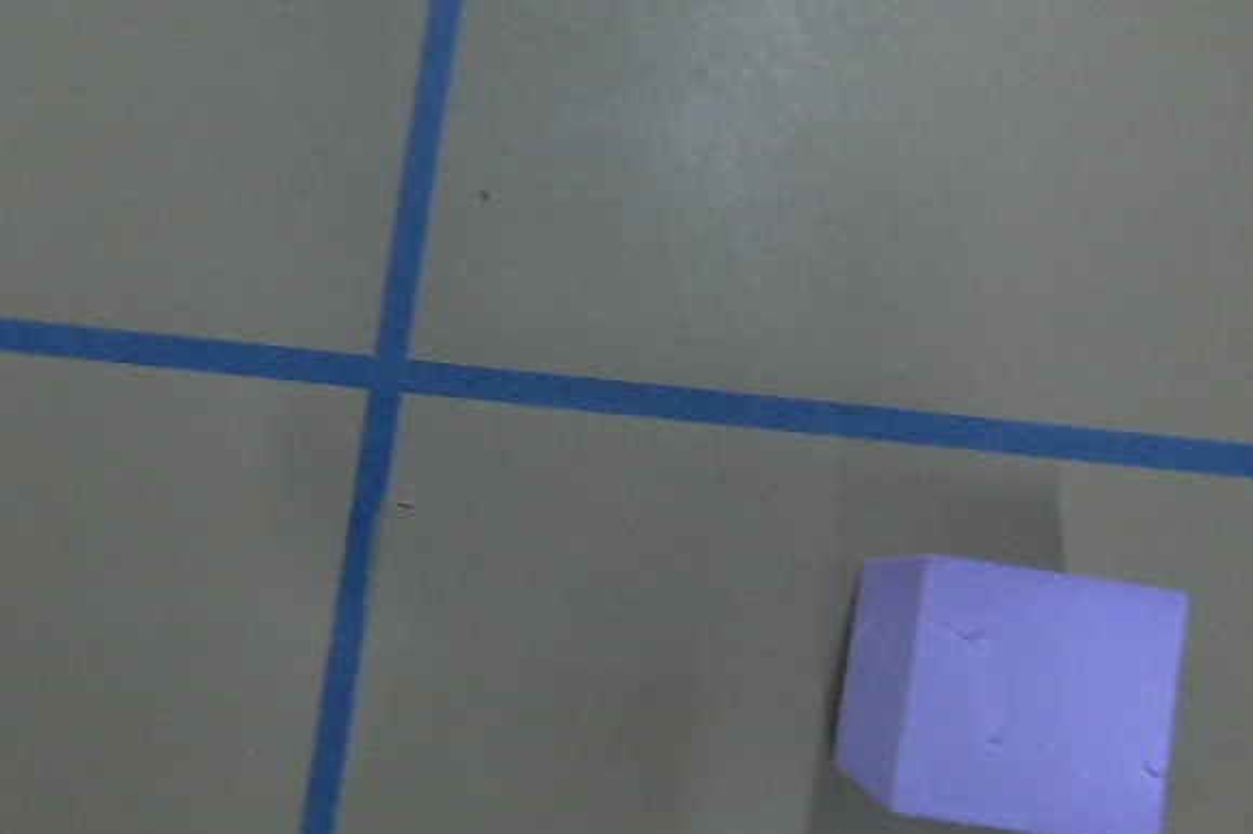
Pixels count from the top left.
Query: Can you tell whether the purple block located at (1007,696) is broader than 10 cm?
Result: nope
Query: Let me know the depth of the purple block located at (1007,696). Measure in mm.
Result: 219
